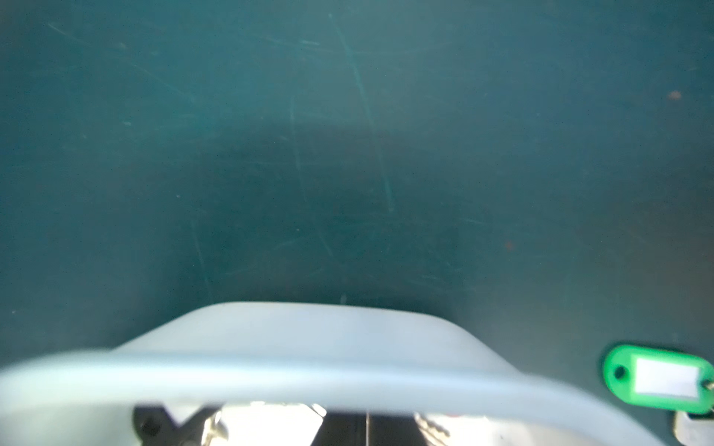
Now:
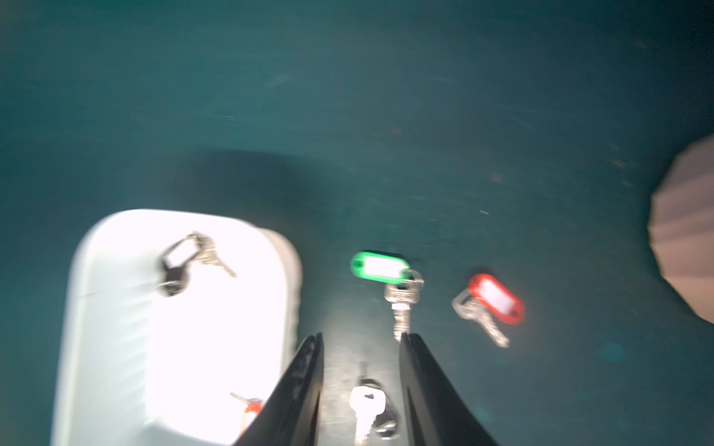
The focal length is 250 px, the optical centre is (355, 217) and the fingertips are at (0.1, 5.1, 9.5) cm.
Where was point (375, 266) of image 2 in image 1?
[652, 377]
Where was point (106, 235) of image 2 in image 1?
out of view
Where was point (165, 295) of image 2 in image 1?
out of view
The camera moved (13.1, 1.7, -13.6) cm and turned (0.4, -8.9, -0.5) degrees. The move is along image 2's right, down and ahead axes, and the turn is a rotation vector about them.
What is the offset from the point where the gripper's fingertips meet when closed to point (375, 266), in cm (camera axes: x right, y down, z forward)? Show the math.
Same point in image 1: (652, 377)
Lens distortion: small
With the camera's turn undone = (652, 377) rotated by (-0.4, 8.9, 0.5) degrees = (768, 422)
Shift in x = 768 - 375 = 393 px
Pixels from centre = 768 - 355 = 413 px
Depth = (focal length × move right - pixels from centre × move ahead) / shift = (250 × 13.1 - 413 × (-13.6)) / 393 = (3275 - (-5616.8)) / 393 = 8891.8 / 393 = 22.6 cm
Right of the camera ≈ 1.8 cm
Down from the camera ≈ 4.1 cm
Offset = (right, down, depth) - fingertips = (1.8, 4.1, 22.6) - (0.1, 5.1, 9.5) = (1.7, -1.0, 13.1) cm
Between the fingers? no
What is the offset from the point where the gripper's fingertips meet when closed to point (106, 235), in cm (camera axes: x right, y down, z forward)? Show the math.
Same point in image 1: out of view, so can't triangulate
Depth by eye ≈ 19.1 cm
Right of the camera = (x - centre x) × depth / focal length = (106 - 355) × 19.1 / 250 = -19.0 cm
Down from the camera = (y - centre y) × depth / focal length = (235 - 217) × 19.1 / 250 = 1.4 cm
Offset = (right, down, depth) - fingertips = (-19.0, 1.4, 19.1) - (0.1, 5.1, 9.5) = (-19.1, -3.7, 9.6) cm
Between the fingers? no
